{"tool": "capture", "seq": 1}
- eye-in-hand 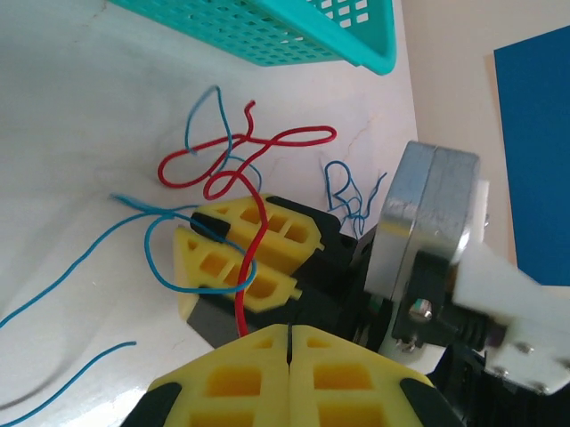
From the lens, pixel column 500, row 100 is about 61.0 centimetres away.
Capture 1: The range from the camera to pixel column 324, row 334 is 8.4 centimetres.
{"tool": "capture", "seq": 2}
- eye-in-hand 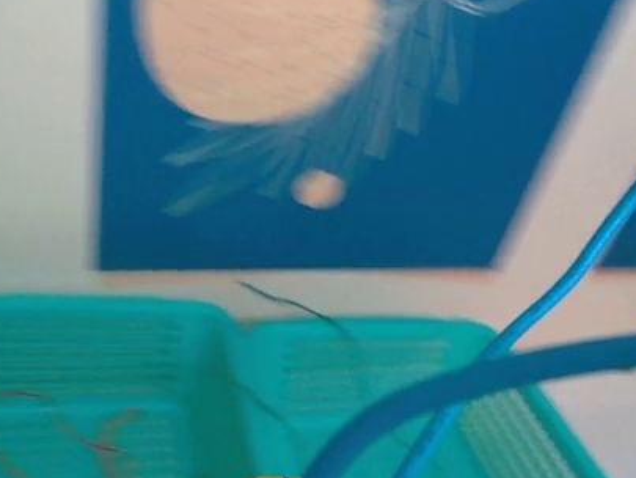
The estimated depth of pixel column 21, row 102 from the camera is 42.6 centimetres.
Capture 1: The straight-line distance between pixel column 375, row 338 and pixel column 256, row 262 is 5.7 centimetres.
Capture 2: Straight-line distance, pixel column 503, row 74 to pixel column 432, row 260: 19.1 centimetres.
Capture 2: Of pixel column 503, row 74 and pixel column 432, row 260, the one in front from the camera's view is pixel column 503, row 74.
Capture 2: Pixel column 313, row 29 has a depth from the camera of 46.5 centimetres.
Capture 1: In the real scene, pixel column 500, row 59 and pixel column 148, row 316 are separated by 69.3 centimetres, point to point.
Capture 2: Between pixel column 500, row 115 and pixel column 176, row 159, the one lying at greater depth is pixel column 500, row 115.
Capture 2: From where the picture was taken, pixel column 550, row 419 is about 53.0 centimetres away.
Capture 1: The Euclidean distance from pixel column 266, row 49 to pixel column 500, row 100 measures 54.0 centimetres.
